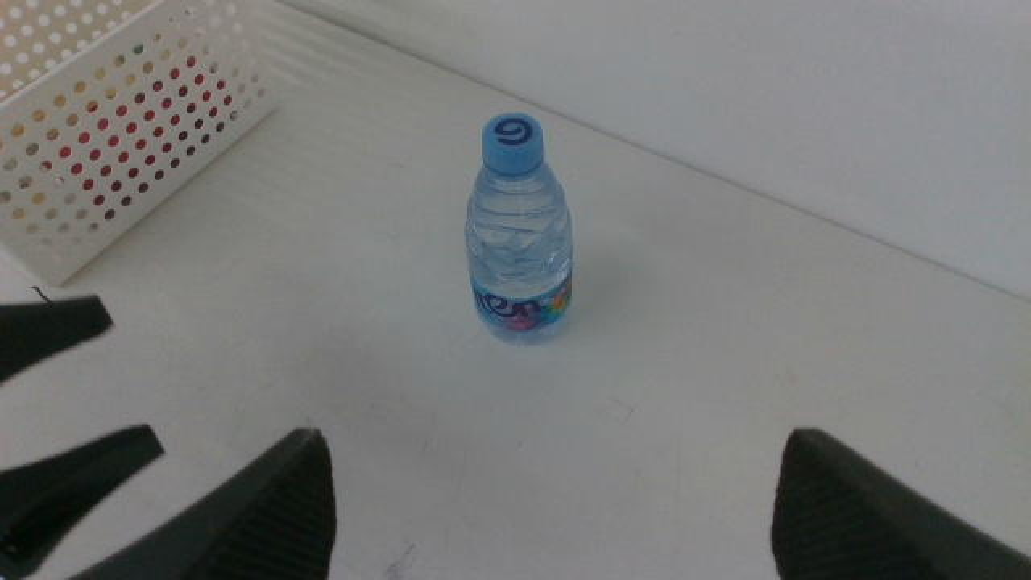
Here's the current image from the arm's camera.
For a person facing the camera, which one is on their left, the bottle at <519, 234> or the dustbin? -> the bottle
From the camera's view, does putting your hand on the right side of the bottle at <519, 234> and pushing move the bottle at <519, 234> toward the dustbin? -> yes
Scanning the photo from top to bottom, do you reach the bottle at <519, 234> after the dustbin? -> yes
